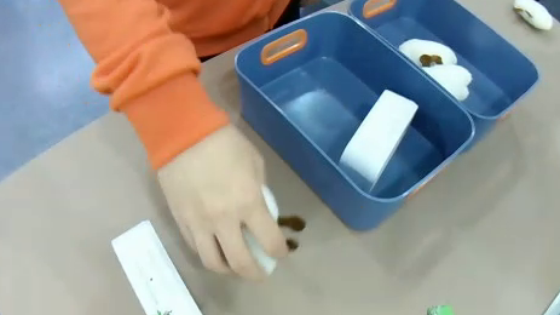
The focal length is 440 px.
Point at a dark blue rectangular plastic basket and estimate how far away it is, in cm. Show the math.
Location: (311, 76)
Edges: (274, 32), (421, 185)
Size in pixels = sqrt((421 - 274)^2 + (185 - 32)^2) = 212 px
Real size ≈ 28.7 cm
Depth = focal length * real size / size in pixels = 440 * 28.7 / 212 = 59.6 cm
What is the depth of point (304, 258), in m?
0.513
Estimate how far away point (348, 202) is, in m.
0.489
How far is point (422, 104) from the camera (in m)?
0.578
